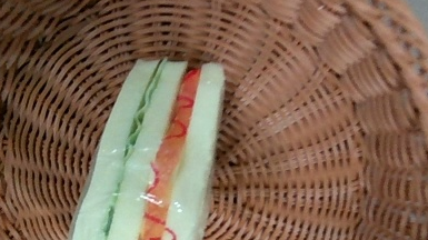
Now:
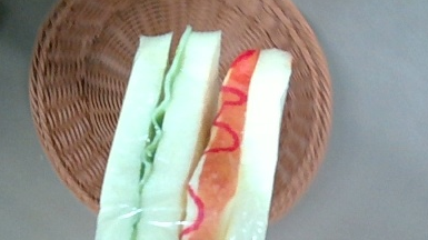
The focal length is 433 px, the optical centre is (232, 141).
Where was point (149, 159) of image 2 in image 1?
moved
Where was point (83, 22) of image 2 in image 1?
[23, 5]
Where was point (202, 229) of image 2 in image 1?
moved
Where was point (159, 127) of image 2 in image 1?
moved
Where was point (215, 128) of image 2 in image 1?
moved
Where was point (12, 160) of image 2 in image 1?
out of view
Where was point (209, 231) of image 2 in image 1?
moved
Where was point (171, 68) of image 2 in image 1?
moved
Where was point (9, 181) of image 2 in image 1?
out of view
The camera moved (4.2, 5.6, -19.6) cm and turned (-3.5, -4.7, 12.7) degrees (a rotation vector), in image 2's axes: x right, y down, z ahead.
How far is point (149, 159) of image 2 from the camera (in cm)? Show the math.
Match in image 1: it moved, so can't triangulate
Estimated depth: about 12.9 cm
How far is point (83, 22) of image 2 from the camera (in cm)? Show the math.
Match in image 1: (23, 5)
Lens distortion: small
With the camera's turn undone = (23, 5) rotated by (3.5, 4.7, -12.7) degrees = (35, 26)
Shift in x = 35 - 83 = -48 px
Pixels from centre = 35 - 232 = -197 px
Depth = (focal length * move right - pixels from centre * move ahead) / shift = (433 * 4.2 - (-197) * (-19.6)) / (-48) = (1818.6 - 3861.2) / (-48) = -2042.6 / (-48) = 42.6 cm
